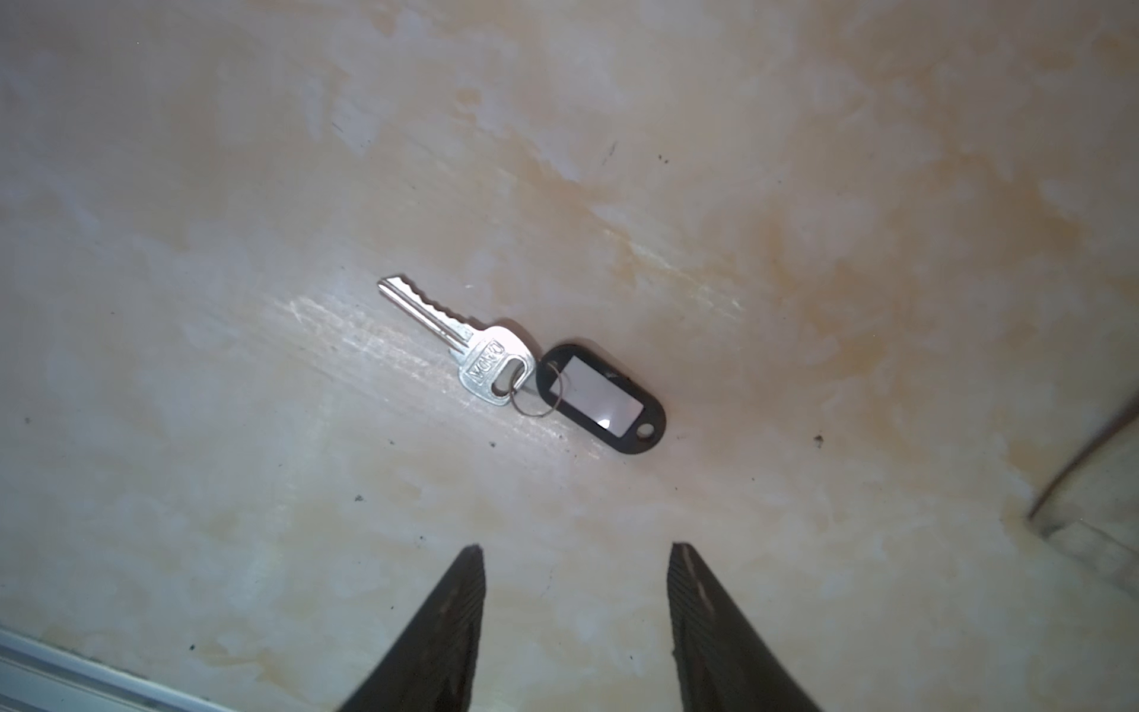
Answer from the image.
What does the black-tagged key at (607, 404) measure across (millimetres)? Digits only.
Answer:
22
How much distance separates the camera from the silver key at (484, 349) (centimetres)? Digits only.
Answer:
13.0
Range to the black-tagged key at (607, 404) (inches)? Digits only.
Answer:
5.3
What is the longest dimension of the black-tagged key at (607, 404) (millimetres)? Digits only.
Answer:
49
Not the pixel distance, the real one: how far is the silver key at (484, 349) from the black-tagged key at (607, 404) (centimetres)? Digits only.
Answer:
4.4
